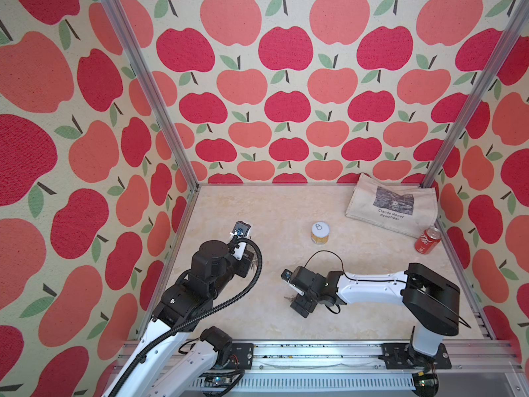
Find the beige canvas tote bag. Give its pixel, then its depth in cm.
(368, 201), 106.0 cm
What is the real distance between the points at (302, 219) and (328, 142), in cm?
37.2
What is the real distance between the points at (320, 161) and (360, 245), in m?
0.445
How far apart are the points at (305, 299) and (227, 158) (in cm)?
75.4
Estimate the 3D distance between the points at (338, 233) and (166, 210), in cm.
74.2
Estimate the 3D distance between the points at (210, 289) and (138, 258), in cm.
50.5
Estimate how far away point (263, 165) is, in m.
1.196
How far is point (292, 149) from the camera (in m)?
1.127
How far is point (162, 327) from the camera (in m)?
0.439
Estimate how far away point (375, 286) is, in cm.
53.1
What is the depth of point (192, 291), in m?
0.482
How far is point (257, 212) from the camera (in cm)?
113.1
